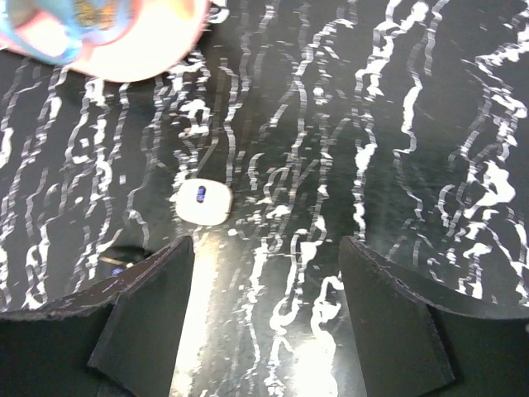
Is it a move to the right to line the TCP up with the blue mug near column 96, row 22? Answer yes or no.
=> no
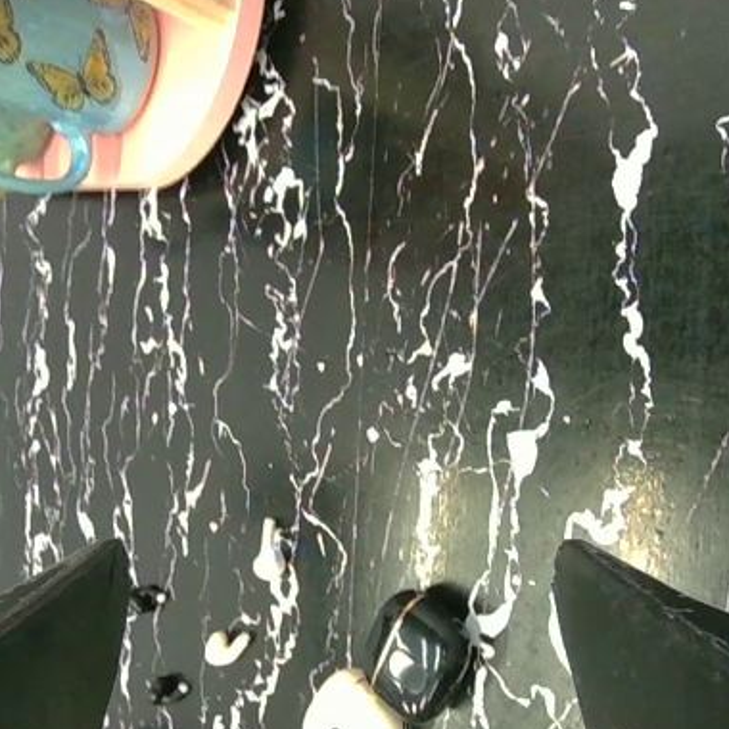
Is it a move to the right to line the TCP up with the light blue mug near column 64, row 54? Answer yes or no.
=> no
